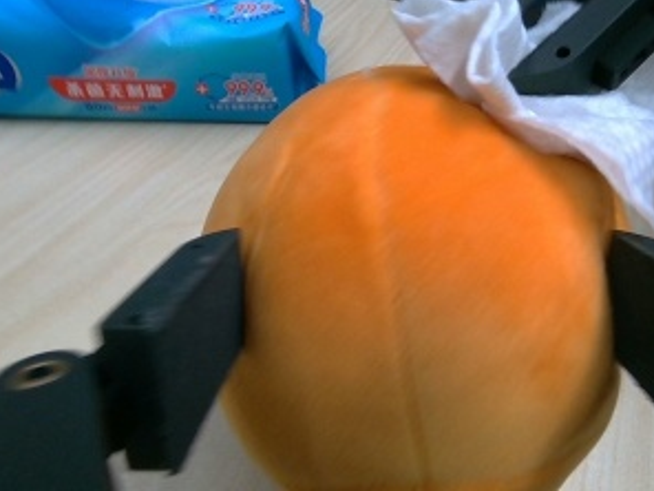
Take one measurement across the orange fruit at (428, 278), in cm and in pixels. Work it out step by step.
Actual size ~ 6.4 cm
Edges: (246, 278), (604, 278)
Size in the image = 604 - 246 = 358 px
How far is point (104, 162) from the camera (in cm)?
24.5
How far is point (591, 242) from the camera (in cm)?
8.7
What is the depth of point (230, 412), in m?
0.091
